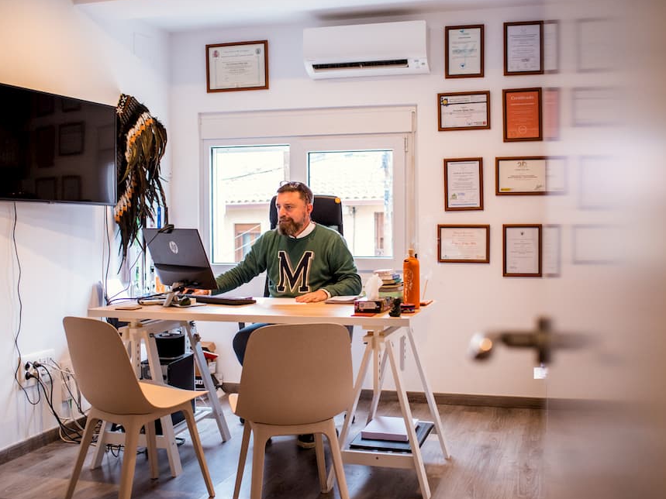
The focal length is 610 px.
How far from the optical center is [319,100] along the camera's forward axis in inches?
169

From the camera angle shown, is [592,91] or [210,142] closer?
[592,91]

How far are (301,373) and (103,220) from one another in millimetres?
2188

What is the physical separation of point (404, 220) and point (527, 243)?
0.83 metres

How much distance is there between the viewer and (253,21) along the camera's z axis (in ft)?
13.9

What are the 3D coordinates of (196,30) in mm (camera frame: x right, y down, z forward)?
(-990, -1589, 4463)

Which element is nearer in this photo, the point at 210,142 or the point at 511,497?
the point at 511,497

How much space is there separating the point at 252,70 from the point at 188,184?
37.1 inches

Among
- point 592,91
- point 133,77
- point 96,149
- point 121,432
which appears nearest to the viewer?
point 592,91

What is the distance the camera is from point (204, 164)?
4.52 meters

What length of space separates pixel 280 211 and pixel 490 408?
190cm

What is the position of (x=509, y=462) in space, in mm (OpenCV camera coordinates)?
(855, 1033, 2968)

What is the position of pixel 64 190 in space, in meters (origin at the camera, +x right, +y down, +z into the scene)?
(-1.40, -0.31, 3.21)

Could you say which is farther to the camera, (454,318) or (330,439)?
(454,318)

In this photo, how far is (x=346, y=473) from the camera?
2.82 m

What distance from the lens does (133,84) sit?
4.08 metres

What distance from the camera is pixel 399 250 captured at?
4.24m

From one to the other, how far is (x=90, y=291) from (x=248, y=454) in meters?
1.38

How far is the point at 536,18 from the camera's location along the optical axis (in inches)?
155

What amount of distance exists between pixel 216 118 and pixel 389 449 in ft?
9.23

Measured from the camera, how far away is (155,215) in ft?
13.6

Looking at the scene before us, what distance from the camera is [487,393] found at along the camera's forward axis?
13.3 feet

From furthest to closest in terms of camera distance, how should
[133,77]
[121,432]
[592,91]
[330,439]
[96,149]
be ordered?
[133,77], [96,149], [121,432], [330,439], [592,91]
